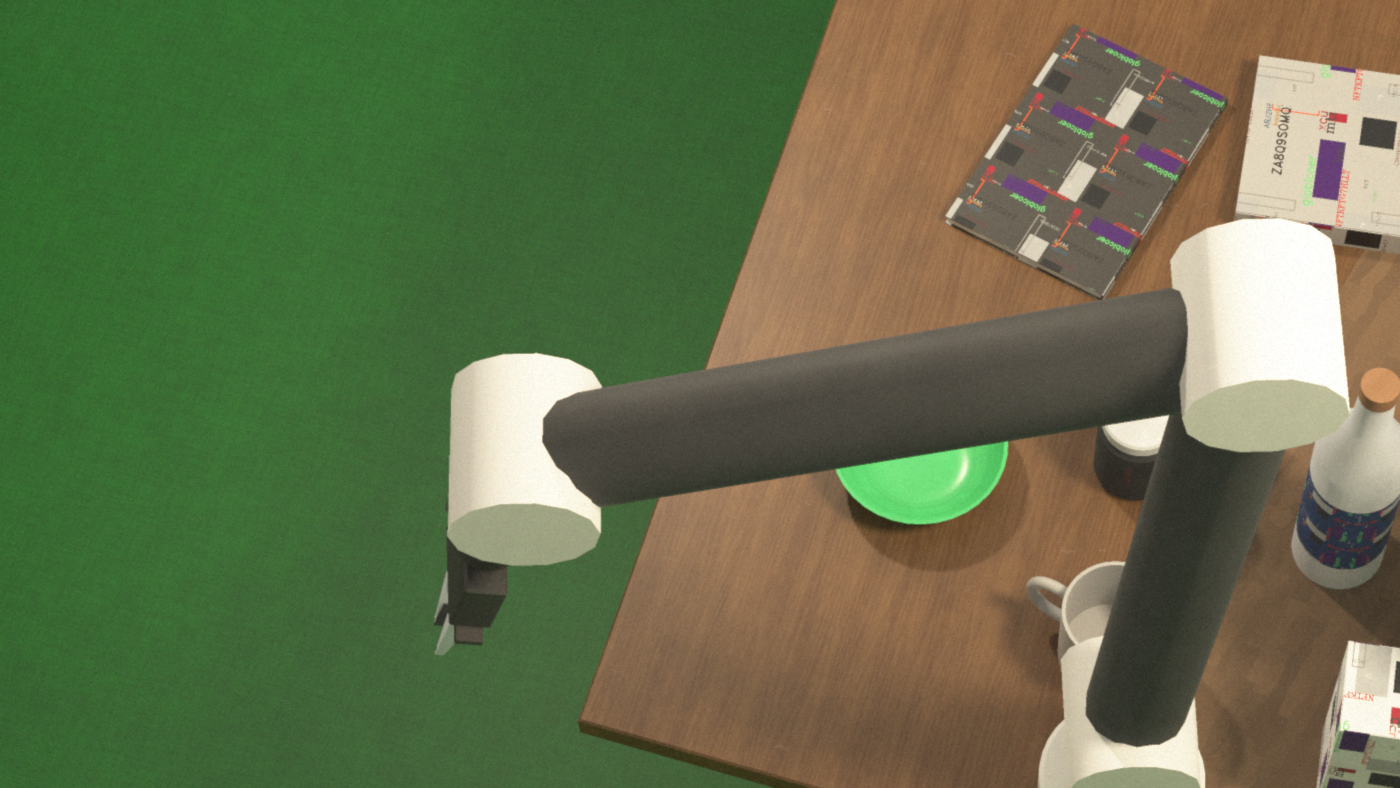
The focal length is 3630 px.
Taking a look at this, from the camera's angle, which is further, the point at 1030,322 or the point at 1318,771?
the point at 1318,771

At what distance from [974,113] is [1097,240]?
17.3cm

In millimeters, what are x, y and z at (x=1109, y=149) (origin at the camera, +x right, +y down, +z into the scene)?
(361, -215, 3202)

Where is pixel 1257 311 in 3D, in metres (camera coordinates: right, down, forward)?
(0.336, -0.050, 2.188)

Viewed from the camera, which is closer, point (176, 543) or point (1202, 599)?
point (1202, 599)

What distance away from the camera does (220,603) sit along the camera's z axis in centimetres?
379.8

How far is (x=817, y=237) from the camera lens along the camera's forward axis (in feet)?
10.466

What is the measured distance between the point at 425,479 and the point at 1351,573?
119.6cm

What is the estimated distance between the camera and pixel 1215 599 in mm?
2515

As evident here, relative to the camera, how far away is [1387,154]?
10.382 ft

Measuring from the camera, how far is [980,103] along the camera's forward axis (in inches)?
127.69

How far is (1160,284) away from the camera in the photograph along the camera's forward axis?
10.345 ft

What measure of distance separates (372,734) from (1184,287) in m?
1.676

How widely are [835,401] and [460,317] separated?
1669mm

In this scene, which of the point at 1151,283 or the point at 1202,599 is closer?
the point at 1202,599

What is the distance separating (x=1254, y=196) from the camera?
10.341 ft

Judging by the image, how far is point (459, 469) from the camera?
2.403m
